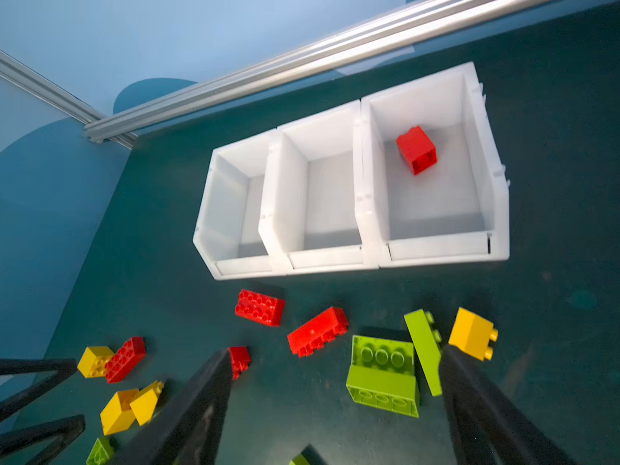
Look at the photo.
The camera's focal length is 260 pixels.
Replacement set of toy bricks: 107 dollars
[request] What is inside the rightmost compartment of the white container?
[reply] A red toy brick
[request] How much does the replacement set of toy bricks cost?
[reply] 107 dollars
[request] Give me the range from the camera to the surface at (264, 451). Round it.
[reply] About 12 inches from the camera.
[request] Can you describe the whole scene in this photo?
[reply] A white container with three compartments sits on a dark green surface, with one red brick inside it. Red, yellow and green toy bricks are scattered in front of it. Dark gripper fingers show at the bottom of the view, and a metal rail runs along a blue wall behind.
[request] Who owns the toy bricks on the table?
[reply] I can't tell from the photo who owns them.
